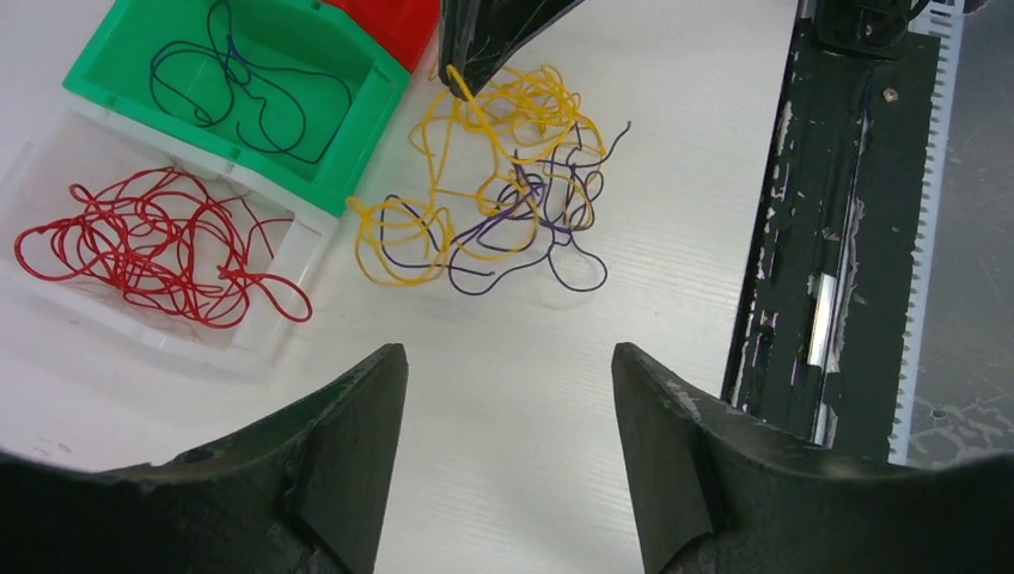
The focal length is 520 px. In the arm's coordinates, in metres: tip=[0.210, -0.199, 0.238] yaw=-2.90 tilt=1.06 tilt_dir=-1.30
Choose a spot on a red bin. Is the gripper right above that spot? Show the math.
Red bin: pixel (399, 30)
Going straight down, the gripper lands at: (525, 371)
Offset right in the image ≈ -0.087 m
Offset up in the image ≈ 0.240 m
Image right, in the arm's axes = (cos(yaw), sin(yaw)) = (cos(-2.90), sin(-2.90)) = (-0.971, -0.239)
Image up, in the arm's axes = (-sin(yaw), cos(yaw)) = (0.239, -0.971)
Move = offset right × image right + offset up × image up = -0.087 × (-0.971, -0.239) + 0.240 × (0.239, -0.971) = (0.142, -0.212) m
Target = tip + move = (0.210, -0.199) + (0.142, -0.212) = (0.352, -0.411) m
Distance to move = √(0.142² + (-0.212)²) = 0.255 m
Lined up (within 0.02 m)? 0.255 ≥ 0.02, so no
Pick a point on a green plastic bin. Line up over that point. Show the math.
Green plastic bin: pixel (230, 113)
Going straight down, the gripper lands at: (525, 371)
Offset right in the image ≈ -0.229 m
Offset up in the image ≈ 0.200 m
Image right, in the arm's axes = (cos(yaw), sin(yaw)) = (cos(-2.90), sin(-2.90)) = (-0.971, -0.239)
Image up, in the arm's axes = (-sin(yaw), cos(yaw)) = (0.239, -0.971)
Move = offset right × image right + offset up × image up = -0.229 × (-0.971, -0.239) + 0.200 × (0.239, -0.971) = (0.270, -0.139) m
Target = tip + move = (0.210, -0.199) + (0.270, -0.139) = (0.480, -0.338) m
Distance to move = √(0.270² + (-0.139)²) = 0.304 m
Lined up before moving (within 0.02 m)? 0.304 ≥ 0.02, so no
